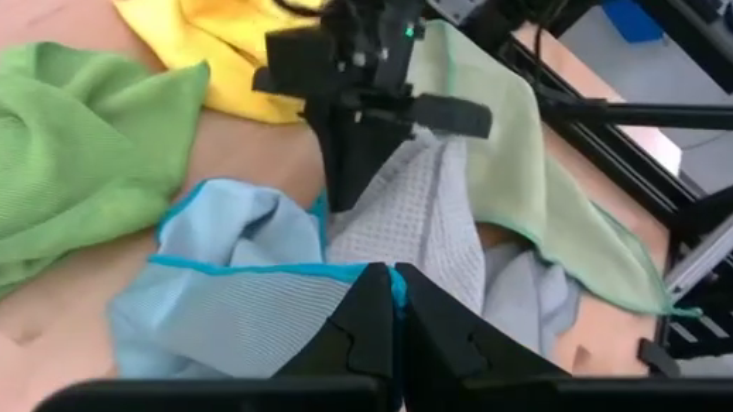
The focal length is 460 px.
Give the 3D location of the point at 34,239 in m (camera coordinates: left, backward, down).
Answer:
(0.190, -0.252, 0.019)

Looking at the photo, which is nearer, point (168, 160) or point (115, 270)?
point (115, 270)

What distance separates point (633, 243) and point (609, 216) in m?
0.040

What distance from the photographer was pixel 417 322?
78mm

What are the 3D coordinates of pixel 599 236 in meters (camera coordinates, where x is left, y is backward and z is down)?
(-0.254, -0.507, 0.033)

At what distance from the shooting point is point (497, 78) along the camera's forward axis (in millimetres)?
501

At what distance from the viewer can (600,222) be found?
50.6 centimetres

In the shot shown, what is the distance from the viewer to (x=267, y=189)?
0.359 meters

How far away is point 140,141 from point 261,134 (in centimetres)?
10.2

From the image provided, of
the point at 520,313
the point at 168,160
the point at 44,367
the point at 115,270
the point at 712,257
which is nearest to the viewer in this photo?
the point at 44,367

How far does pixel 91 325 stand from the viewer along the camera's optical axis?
0.959ft

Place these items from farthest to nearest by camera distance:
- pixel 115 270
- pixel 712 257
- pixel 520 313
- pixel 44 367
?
pixel 712 257, pixel 520 313, pixel 115 270, pixel 44 367

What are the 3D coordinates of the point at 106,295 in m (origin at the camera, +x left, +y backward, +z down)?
(0.177, -0.304, 0.061)

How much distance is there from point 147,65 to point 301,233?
20.3 centimetres

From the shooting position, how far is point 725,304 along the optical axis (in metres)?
0.650

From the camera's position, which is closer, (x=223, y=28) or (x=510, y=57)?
(x=223, y=28)

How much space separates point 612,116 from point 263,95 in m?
0.428

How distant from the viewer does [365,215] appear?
15.46 inches

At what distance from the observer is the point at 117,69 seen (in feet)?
1.183

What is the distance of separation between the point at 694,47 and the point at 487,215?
0.696 m

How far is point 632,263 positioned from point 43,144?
56.9 cm

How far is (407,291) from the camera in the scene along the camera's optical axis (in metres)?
0.089

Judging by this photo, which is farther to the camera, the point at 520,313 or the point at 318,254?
the point at 520,313
